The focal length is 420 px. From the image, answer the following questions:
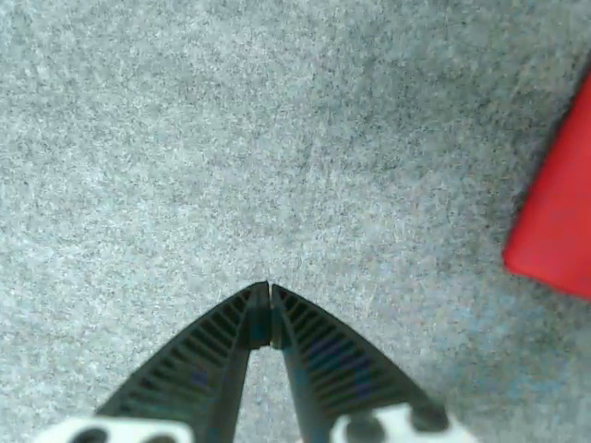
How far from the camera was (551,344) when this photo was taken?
241mm

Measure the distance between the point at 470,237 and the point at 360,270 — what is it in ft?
0.201

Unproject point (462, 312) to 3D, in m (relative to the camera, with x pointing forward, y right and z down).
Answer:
(0.237, 0.095, 0.051)

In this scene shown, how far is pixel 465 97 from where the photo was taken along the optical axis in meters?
0.205

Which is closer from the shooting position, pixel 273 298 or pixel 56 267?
pixel 273 298

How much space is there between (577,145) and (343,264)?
12.7cm

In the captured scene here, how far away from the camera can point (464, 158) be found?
0.700 feet

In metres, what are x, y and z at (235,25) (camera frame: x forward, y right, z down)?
(0.198, -0.028, -0.093)

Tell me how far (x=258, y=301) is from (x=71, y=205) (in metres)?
0.153

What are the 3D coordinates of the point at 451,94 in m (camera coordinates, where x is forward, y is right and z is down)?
(0.205, 0.077, -0.063)

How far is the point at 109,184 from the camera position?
0.725 feet

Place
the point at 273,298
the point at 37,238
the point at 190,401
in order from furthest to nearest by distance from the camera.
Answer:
the point at 37,238, the point at 273,298, the point at 190,401

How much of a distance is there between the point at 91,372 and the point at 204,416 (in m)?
0.210

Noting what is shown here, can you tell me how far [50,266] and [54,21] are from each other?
128mm

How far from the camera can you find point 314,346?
0.333ft

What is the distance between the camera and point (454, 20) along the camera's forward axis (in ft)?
0.643

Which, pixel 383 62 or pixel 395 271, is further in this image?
pixel 395 271

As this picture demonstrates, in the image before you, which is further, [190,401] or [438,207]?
[438,207]

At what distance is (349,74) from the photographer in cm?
20.3

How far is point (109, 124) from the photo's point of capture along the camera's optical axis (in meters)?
0.213

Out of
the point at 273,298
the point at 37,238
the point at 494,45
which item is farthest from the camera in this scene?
the point at 37,238

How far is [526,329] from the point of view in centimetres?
23.9

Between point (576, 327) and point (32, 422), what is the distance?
1.099ft
